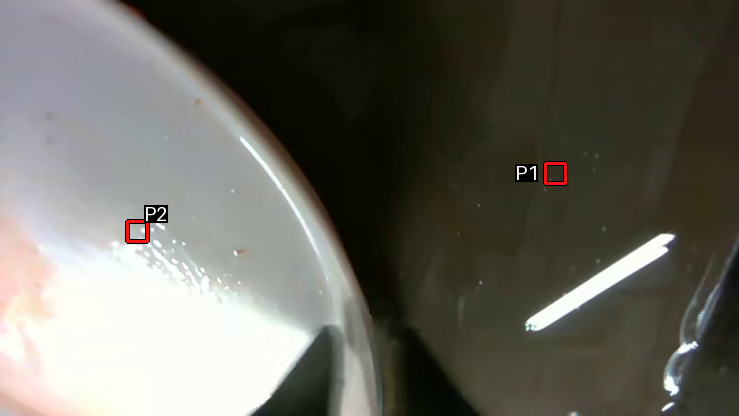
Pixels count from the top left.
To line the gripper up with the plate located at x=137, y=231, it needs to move 0.06 metres left.
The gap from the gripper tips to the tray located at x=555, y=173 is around 0.06 metres.
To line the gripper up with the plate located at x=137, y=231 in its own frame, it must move 0.02 metres up.
